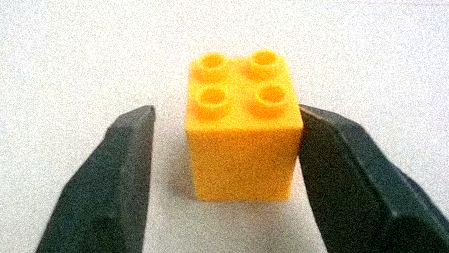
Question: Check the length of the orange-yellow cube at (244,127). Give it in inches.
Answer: 1.8 inches

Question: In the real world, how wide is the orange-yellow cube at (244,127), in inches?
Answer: 1.2 inches

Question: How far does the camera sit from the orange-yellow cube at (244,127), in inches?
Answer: 3.3 inches

